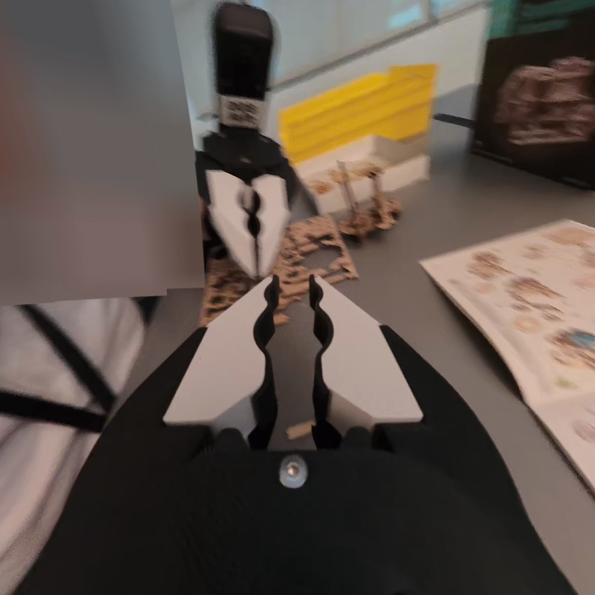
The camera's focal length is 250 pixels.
point-to-point distance the spot at pixel (568, 346)–the spot at pixel (432, 412) (cm): 16
the spot at pixel (568, 346) camera depth (cm): 15
the spot at pixel (418, 240)–the spot at pixel (270, 2) distance (cm): 291
the spot at pixel (226, 372) z-depth (cm): 8
line length the spot at pixel (226, 372) to the spot at pixel (350, 79) (cm): 308
the spot at pixel (432, 412) distance to camera (cm): 7
